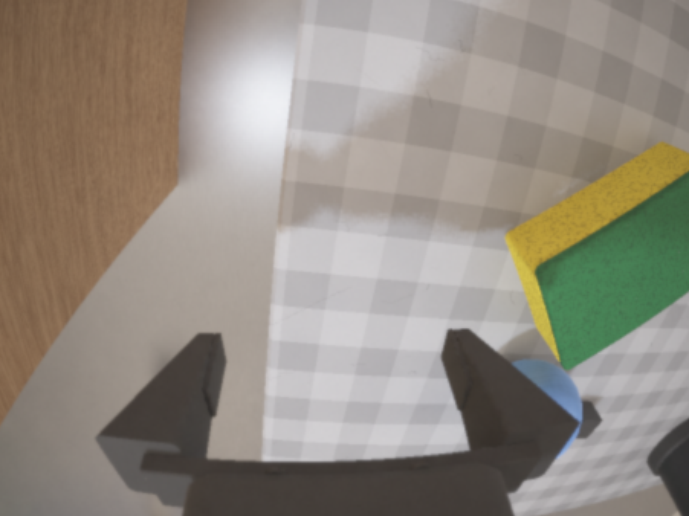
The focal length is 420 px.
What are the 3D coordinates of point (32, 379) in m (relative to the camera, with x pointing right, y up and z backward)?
(-1.391, -0.548, -1.457)

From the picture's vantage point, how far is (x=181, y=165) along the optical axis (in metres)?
1.095

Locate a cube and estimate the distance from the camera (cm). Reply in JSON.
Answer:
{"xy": [588, 420], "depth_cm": 25.7}

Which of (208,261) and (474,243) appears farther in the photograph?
(208,261)

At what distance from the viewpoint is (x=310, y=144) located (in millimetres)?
174

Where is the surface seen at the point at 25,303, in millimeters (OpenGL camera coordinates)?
(-407, -58, -424)

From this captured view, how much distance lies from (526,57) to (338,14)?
0.085 meters

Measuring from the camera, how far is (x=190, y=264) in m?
1.246

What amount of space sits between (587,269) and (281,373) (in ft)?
0.565

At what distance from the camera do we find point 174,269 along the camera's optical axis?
124.9cm

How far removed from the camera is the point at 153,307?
131.2 centimetres

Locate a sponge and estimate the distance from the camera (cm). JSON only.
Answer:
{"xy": [617, 251], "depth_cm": 16.4}

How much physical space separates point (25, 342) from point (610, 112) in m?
0.629

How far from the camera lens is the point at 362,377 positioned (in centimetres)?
24.1

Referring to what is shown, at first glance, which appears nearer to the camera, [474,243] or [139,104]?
[474,243]

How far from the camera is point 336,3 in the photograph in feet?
0.481

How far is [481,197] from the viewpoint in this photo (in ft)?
0.629

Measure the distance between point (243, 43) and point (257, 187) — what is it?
1.312ft
